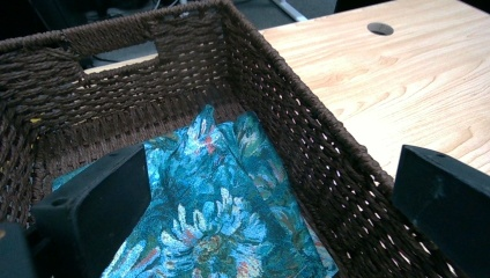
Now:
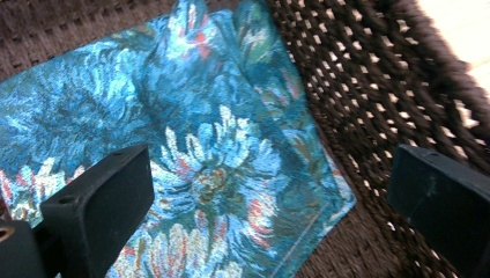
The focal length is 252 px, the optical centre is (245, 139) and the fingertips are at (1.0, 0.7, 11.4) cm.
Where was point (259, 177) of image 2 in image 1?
[248, 243]
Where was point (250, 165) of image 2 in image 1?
[241, 233]
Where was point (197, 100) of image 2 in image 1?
[203, 183]
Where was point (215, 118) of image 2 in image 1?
[217, 197]
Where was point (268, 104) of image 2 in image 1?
[259, 187]
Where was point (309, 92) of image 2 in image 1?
[292, 177]
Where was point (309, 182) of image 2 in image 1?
[290, 248]
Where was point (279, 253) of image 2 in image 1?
out of view
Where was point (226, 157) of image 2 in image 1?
[223, 227]
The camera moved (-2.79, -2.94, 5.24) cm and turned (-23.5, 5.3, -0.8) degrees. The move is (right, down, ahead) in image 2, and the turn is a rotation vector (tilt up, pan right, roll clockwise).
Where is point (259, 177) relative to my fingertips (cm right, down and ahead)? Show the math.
In image 1: (248, 243)
Lens distortion: small
With the camera's turn undone = (248, 243) rotated by (23.5, -5.3, 0.8) degrees = (224, 134)
Disparity in y = 134 - 177 = -43 px
Pixels from centre = 134 - 139 = -5 px
Depth = (focal length × move down - pixels from centre × move ahead) / disparity = (252 × (-2.94) - (-5) × 5.24) / (-43) = (-740.88 - (-26.2)) / (-43) = -714.68 / (-43) = 16.6 cm
Right of the camera = (x - centre x) × depth / focal length = (259 - 245) × 16.6 / 252 = 0.9 cm
Down from the camera = (y - centre y) × depth / focal length = (177 - 139) × 16.6 / 252 = 2.5 cm
From the fingertips = (right, down, depth) - fingertips = (0.9, 2.5, 16.6) - (1.0, 0.7, 11.4) = (-0.1, 1.8, 5.2) cm
Would the fingertips close on that exact spot? no
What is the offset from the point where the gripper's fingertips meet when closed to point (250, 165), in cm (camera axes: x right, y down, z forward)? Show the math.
In image 1: (241, 233)
Lens distortion: small
With the camera's turn undone = (241, 233) rotated by (23.5, -5.3, 0.8) degrees = (218, 126)
Disparity in y = 126 - 165 = -39 px
Pixels from centre = 126 - 139 = -13 px
Depth = (focal length × move down - pixels from centre × move ahead) / disparity = (252 × (-2.94) - (-13) × 5.24) / (-39) = (-740.88 - (-68.12)) / (-39) = -672.76 / (-39) = 17.3 cm
Right of the camera = (x - centre x) × depth / focal length = (250 - 245) × 17.3 / 252 = 0.3 cm
Down from the camera = (y - centre y) × depth / focal length = (165 - 139) × 17.3 / 252 = 1.8 cm
From the fingertips = (right, down, depth) - fingertips = (0.3, 1.8, 17.3) - (1.0, 0.7, 11.4) = (-0.7, 1.1, 5.9) cm
Would the fingertips close on that exact spot? no
